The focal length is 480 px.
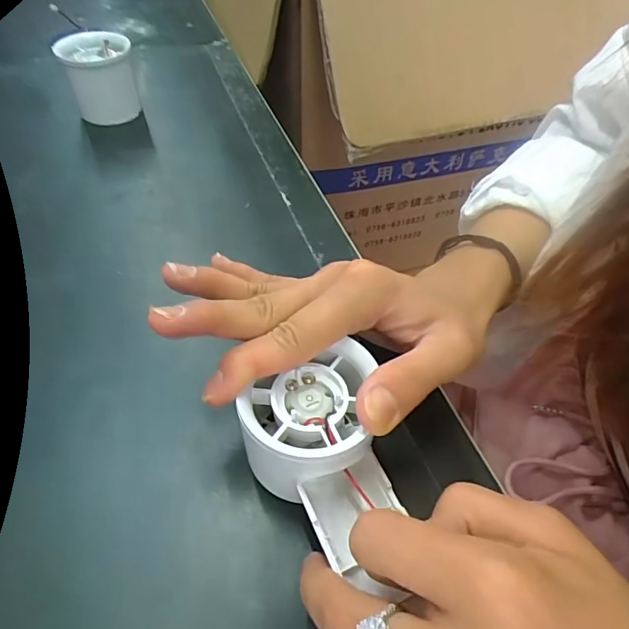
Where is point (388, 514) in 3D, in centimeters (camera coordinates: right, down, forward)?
(2.3, 6.2, 14.7)

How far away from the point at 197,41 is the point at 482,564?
1.797ft

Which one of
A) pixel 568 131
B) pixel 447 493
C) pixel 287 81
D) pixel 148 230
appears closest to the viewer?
pixel 447 493

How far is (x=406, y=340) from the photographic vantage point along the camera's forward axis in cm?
19.6

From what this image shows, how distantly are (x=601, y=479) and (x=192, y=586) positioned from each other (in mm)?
314

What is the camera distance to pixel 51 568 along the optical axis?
35.5cm

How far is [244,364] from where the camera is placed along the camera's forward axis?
0.572ft

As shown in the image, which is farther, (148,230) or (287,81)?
(287,81)

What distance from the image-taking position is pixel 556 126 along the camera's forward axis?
1.065 feet

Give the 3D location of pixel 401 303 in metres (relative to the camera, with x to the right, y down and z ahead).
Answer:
(0.035, -0.004, 0.191)

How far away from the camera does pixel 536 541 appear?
14.0 cm

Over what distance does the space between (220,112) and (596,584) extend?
0.411 meters

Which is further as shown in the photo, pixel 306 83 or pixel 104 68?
pixel 306 83

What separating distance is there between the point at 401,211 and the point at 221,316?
1.657 feet

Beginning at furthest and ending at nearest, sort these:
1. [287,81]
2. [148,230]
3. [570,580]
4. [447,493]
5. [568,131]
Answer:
[287,81]
[148,230]
[568,131]
[447,493]
[570,580]

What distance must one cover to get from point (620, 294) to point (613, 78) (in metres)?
0.166

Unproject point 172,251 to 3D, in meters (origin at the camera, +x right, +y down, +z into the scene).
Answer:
(-0.108, -0.048, 0.364)

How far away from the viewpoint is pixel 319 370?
0.197 metres

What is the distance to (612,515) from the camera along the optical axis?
26.9 centimetres

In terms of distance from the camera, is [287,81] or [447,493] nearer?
[447,493]

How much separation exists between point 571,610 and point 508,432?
0.237m

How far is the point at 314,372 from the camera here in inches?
7.78

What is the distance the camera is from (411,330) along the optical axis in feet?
0.636
